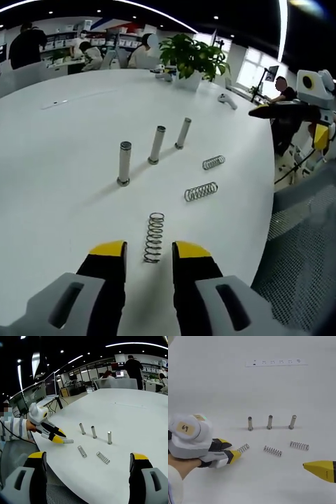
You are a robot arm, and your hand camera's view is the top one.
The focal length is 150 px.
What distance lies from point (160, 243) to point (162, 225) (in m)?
0.02

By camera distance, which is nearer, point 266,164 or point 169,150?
point 169,150

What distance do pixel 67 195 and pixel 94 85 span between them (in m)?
0.54

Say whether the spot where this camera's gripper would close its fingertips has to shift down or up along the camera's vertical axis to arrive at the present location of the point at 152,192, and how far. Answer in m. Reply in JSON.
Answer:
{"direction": "up", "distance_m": 0.032}

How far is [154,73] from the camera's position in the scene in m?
1.05

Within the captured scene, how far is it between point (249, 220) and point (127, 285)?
18.3 centimetres

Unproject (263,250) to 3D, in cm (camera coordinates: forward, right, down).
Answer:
(15.3, 13.9, 11.4)

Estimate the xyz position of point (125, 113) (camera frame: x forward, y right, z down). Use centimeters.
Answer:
(33.1, -10.0, -13.4)

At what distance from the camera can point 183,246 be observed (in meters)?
0.10

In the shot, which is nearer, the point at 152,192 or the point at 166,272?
the point at 166,272

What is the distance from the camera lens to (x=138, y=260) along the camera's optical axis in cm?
11.8

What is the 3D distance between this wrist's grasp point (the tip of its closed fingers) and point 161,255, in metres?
0.03

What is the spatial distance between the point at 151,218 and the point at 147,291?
7.9 cm

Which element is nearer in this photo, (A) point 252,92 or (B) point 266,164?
(B) point 266,164

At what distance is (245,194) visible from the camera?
8.87 inches

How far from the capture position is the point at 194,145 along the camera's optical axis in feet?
0.96

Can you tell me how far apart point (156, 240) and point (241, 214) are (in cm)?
13.3

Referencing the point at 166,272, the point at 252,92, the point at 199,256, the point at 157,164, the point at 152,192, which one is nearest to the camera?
the point at 199,256

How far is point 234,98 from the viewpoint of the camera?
1.05 meters

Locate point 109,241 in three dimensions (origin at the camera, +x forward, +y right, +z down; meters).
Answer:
(0.124, -0.056, 0.072)

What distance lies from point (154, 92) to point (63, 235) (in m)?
0.57

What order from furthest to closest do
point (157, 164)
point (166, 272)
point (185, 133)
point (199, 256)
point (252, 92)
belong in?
point (252, 92) → point (185, 133) → point (157, 164) → point (166, 272) → point (199, 256)

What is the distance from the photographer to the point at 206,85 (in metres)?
1.17

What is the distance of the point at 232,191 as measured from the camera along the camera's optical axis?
22.3 cm

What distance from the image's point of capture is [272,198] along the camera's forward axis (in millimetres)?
241

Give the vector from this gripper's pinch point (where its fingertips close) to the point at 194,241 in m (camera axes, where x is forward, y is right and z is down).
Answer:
(0.035, 0.038, 0.017)

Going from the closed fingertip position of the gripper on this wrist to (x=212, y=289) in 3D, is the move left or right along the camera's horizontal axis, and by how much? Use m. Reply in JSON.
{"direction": "right", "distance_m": 0.032}
